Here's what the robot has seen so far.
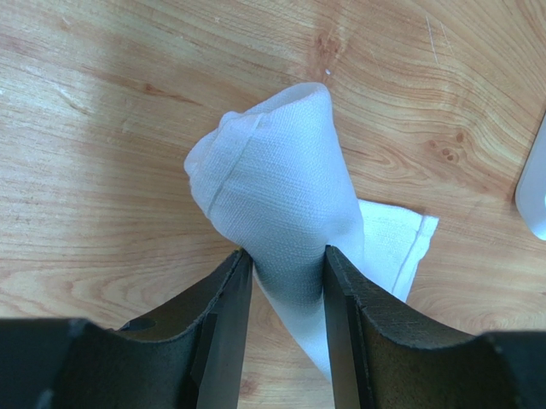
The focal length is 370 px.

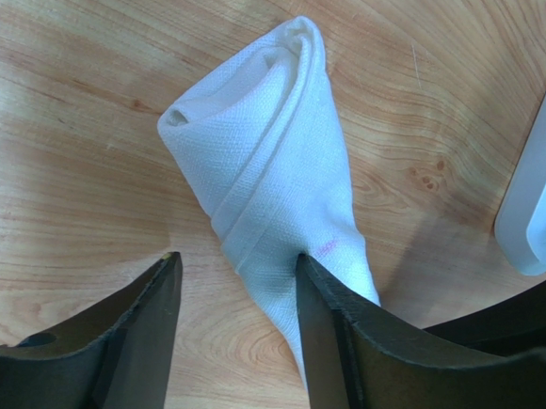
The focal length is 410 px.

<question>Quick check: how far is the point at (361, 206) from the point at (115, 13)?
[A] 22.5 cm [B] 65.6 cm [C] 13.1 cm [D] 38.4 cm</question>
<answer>C</answer>
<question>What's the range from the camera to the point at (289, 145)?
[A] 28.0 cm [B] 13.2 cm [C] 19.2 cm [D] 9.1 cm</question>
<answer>B</answer>
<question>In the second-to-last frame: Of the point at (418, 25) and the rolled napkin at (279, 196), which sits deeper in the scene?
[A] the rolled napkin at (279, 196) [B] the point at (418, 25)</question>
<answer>B</answer>
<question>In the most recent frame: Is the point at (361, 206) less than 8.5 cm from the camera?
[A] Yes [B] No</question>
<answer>B</answer>
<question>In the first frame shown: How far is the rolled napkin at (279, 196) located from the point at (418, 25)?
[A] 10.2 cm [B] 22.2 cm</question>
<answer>A</answer>
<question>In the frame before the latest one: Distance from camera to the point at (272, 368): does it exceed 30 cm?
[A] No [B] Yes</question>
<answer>A</answer>
